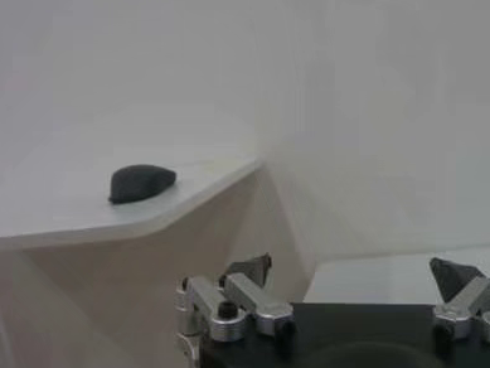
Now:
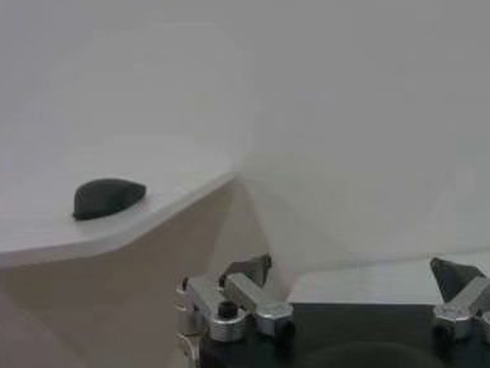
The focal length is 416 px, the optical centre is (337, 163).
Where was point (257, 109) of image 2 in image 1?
[283, 99]
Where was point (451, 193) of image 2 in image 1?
[472, 187]
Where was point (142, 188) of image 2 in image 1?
[173, 174]
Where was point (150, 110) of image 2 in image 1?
[179, 98]
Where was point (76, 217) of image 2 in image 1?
[111, 201]
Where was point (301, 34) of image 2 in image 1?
[328, 26]
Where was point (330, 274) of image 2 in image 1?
[350, 262]
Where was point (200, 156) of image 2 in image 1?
[227, 145]
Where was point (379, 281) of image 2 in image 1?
[399, 271]
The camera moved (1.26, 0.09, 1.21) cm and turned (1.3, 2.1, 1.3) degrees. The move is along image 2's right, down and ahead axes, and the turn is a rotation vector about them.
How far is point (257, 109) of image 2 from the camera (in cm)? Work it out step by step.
Match in image 1: (283, 99)
Lens distortion: small
Corrected for the turn = (283, 99) rotated by (-1.3, -2.1, -1.3) degrees = (266, 110)
Parallax in x = 266 − 257 = 9 px, too small to triangulate
Depth ≈ 68.4 cm
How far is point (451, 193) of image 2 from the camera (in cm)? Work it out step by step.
Match in image 1: (472, 187)
Lens distortion: small
Corrected for the turn = (472, 187) rotated by (-1.3, -2.1, -1.3) degrees = (456, 193)
Parallax in x = 456 − 451 = 5 px, too small to triangulate
Depth ≈ 68.9 cm
